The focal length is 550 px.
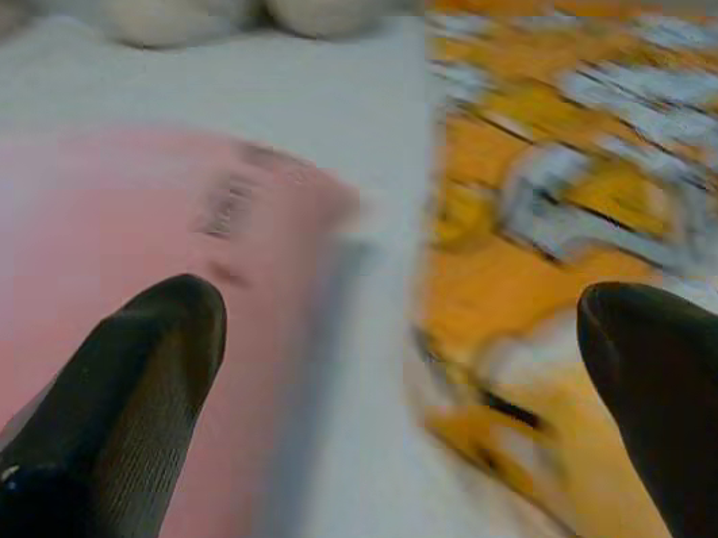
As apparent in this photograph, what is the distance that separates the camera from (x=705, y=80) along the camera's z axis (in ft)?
2.063

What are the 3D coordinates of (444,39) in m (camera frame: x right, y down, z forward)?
(0.128, -0.346, 0.817)

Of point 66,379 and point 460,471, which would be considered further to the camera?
point 460,471

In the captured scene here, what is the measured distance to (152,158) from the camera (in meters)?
0.243

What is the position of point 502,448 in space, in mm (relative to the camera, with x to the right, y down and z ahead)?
(62, 77, 239)

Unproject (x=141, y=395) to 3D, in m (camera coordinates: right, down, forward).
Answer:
(-0.027, 0.016, 0.068)

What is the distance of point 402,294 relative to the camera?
1.122 feet

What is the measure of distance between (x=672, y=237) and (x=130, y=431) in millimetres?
382

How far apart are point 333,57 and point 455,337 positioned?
24.11 inches

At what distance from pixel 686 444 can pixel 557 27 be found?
0.890 m

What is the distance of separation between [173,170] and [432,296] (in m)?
0.166

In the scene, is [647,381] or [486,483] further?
[486,483]

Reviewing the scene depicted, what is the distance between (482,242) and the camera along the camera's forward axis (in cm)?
36.6

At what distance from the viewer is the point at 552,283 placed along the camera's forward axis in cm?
31.8

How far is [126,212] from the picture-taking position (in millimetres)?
208

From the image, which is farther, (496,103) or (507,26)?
(507,26)

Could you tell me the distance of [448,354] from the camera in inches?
11.24

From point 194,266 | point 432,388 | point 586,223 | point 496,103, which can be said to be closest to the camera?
point 194,266

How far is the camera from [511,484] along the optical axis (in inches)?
9.22

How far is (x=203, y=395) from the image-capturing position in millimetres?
97

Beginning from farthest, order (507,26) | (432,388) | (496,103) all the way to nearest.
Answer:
(507,26)
(496,103)
(432,388)

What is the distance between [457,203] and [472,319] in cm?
13.7

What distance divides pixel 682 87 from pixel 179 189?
23.91 inches
